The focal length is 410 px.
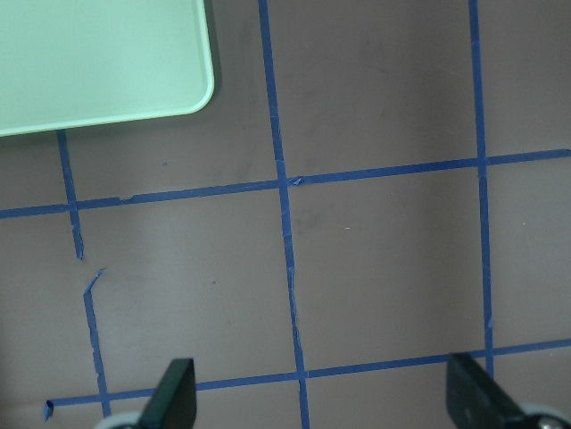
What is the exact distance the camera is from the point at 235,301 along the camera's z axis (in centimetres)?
50.4

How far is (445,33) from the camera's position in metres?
0.469

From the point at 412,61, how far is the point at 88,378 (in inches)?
21.31

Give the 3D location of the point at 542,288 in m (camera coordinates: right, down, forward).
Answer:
(0.323, 0.091, 0.520)

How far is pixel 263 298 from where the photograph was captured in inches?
19.87

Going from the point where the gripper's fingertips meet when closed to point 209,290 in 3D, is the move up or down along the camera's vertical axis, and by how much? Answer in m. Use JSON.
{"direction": "down", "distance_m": 0.033}

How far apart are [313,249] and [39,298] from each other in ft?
1.087

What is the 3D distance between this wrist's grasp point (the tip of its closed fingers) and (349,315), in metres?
0.365

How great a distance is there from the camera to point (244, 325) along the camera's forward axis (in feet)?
1.669

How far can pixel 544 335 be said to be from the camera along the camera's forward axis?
529 millimetres

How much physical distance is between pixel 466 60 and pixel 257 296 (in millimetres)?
368

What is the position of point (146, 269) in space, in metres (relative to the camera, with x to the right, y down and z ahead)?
(-0.166, 0.063, 0.493)

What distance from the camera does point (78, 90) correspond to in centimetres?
45.7

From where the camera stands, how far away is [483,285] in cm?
51.6

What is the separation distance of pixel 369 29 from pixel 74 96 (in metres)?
0.337

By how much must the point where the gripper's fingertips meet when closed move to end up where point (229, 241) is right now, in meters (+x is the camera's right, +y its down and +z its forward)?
(-0.080, -0.027, 0.332)

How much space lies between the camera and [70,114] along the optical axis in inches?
18.13

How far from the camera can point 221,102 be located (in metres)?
0.469

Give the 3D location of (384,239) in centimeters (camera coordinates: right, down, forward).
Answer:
(11.8, 2.8, 50.1)

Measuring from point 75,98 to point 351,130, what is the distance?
311 millimetres

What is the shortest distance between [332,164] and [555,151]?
0.269m

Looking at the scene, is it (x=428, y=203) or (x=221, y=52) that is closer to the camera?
(x=221, y=52)

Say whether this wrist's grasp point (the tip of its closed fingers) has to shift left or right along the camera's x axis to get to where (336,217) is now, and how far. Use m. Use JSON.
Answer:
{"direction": "right", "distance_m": 0.048}

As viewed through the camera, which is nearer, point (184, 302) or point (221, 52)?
point (221, 52)
